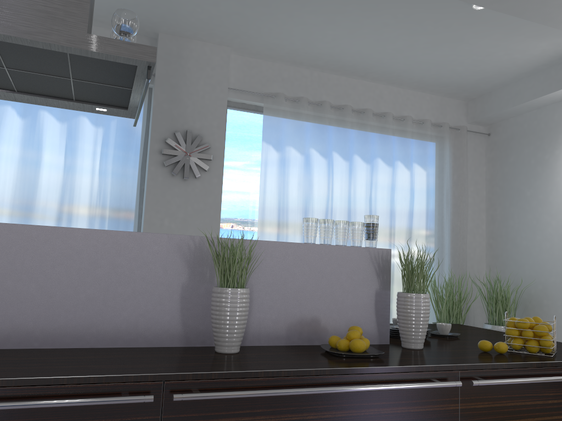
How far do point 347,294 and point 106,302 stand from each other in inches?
41.0

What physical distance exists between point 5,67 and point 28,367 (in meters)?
1.46

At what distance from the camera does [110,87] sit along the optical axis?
243 centimetres

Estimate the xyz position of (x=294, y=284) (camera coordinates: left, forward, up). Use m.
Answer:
(-0.06, 2.14, -0.33)

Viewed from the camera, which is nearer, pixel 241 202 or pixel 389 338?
pixel 389 338

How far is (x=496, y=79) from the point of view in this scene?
5.71 meters

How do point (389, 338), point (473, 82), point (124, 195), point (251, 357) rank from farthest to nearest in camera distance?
1. point (473, 82)
2. point (124, 195)
3. point (389, 338)
4. point (251, 357)

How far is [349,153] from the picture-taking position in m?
5.65

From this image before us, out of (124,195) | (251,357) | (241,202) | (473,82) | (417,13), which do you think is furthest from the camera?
(473,82)

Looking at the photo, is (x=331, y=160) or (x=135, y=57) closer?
(x=135, y=57)

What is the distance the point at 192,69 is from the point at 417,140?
2.89m

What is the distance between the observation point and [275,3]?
4286 millimetres

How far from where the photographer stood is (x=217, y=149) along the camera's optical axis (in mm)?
5047

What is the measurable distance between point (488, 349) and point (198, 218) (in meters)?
3.31

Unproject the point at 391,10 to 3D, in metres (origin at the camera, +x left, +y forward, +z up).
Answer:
(-0.98, 4.32, 1.78)

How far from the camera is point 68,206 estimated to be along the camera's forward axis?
457 centimetres

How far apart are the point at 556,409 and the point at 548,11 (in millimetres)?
2994

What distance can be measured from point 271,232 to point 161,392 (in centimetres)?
382

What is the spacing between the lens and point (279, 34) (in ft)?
16.0

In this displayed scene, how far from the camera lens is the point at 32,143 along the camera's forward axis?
4.50 metres

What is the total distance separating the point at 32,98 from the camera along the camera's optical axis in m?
2.63

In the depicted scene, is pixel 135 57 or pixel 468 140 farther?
pixel 468 140

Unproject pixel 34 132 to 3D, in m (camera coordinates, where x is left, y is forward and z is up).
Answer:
(2.29, 4.52, 0.72)
